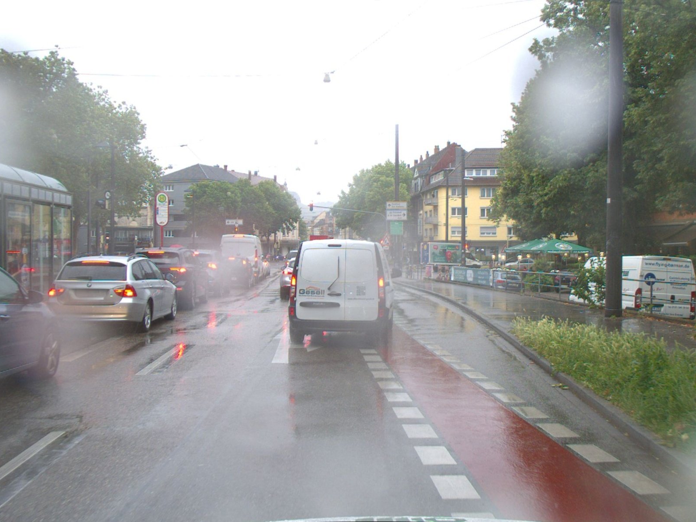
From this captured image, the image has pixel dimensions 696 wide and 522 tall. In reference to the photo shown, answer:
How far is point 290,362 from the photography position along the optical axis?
34.4 feet

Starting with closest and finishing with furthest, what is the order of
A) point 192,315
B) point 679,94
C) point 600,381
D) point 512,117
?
1. point 600,381
2. point 192,315
3. point 679,94
4. point 512,117

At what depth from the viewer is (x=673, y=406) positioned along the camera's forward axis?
20.1 ft

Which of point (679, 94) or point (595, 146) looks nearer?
point (679, 94)

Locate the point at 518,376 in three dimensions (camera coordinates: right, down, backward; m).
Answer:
(2.24, 1.45, -9.13)

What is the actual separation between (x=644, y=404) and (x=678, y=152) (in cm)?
2146

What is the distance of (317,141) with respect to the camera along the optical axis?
58.0 metres

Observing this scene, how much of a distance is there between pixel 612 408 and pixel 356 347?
5257mm

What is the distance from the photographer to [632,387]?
7.01 m

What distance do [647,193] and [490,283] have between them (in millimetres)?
8564

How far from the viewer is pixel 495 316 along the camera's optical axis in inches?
677

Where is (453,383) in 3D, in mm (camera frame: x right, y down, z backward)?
(1286, 1427, -8533)

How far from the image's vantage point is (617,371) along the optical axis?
25.4 ft

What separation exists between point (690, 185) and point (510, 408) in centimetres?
2014

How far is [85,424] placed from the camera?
1256cm

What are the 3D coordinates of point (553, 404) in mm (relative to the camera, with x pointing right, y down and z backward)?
(2193, 1460, -7424)

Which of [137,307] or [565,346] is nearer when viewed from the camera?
[565,346]

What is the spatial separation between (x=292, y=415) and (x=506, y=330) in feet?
17.0

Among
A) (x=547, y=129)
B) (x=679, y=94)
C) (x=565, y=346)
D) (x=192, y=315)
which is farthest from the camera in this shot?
(x=547, y=129)

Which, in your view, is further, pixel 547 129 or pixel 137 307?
pixel 547 129

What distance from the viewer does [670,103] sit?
90.2 ft

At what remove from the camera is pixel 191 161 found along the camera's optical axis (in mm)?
59525

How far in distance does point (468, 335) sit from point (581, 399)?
6.71 metres
